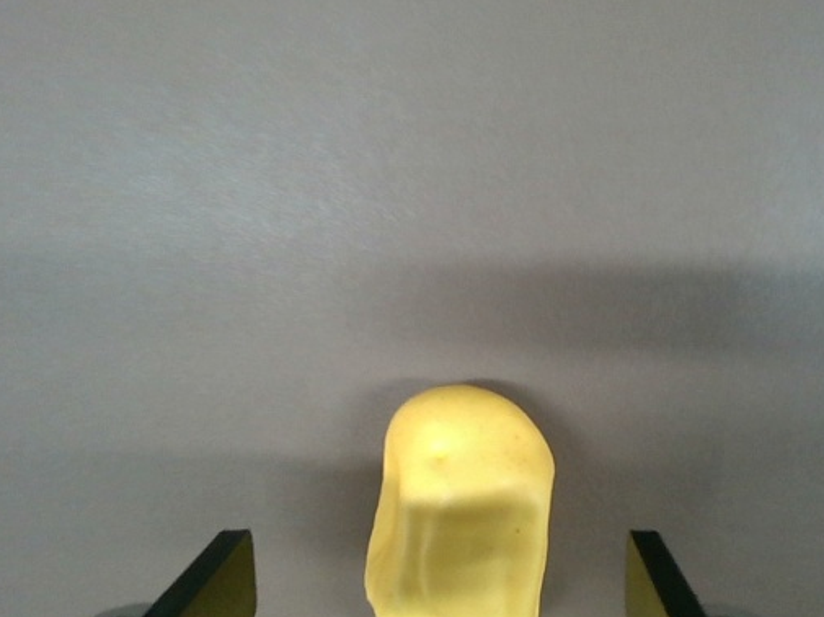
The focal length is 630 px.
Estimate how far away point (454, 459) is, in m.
0.168
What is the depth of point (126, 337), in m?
0.214
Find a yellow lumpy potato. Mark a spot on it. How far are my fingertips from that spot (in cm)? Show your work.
Where the fingertips would meet: pixel (441, 572), depth ≈ 16.4 cm
Yellow lumpy potato: pixel (460, 537), depth ≈ 16.8 cm
Ahead = object depth − fingertip depth = 16.8 − 16.4 = 0.4 cm
Right of the fingertips ≈ 0.5 cm
Down from the fingertips ≈ -0.8 cm
Total distance = √(ahead² + right² + down²) = √(0.4² + 0.5² + (-0.8)²) = 1.0 cm
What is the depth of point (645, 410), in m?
0.216
